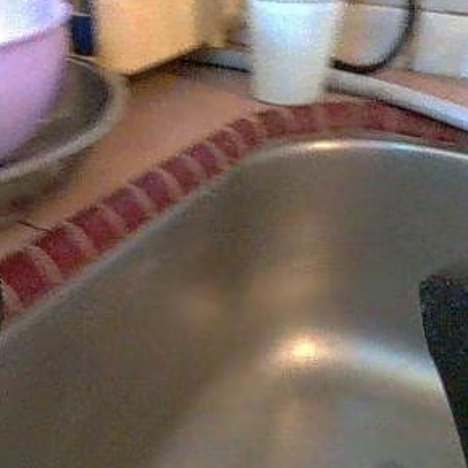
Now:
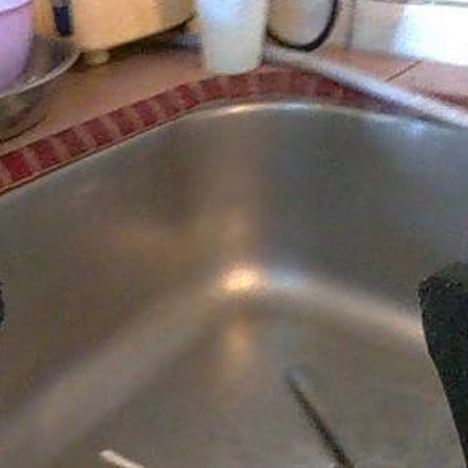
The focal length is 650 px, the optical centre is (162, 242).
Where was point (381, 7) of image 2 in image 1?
[456, 21]
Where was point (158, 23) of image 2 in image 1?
[195, 38]
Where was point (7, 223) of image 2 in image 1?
[53, 333]
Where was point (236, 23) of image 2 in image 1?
[302, 42]
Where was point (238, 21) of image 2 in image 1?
[304, 40]
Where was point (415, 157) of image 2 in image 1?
out of view
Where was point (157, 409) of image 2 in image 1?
out of view
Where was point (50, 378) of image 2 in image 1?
out of view
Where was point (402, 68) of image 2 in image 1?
out of view
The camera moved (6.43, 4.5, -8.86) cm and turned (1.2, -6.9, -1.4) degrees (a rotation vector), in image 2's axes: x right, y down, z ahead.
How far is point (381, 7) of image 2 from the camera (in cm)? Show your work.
Same point in image 1: (456, 21)
Lens distortion: small
Corrected for the turn = (456, 21) rotated by (-1.2, 6.9, 1.4) degrees = (559, 31)
Shift in x = 559 - 381 = 178 px
Pixels from centre = 559 - 162 = 397 px
Depth = (focal length × move right - pixels from centre × move ahead) / shift = (650 × 6.43 - 397 × (-8.86)) / 178 = (4179.5 - (-3517.42)) / 178 = 7696.92 / 178 = 43.2 cm
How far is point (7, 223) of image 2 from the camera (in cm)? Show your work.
Same point in image 1: (53, 333)
Lens distortion: small
Corrected for the turn = (53, 333) rotated by (-1.2, 6.9, 1.4) degrees = (130, 344)
Shift in x = 130 - 7 = 123 px
Pixels from centre = 130 - 162 = -32 px
Depth = (focal length × move right - pixels from centre × move ahead) / shift = (650 × 6.43 - (-32) × (-8.86)) / 123 = (4179.5 - 283.52) / 123 = 3895.98 / 123 = 31.7 cm
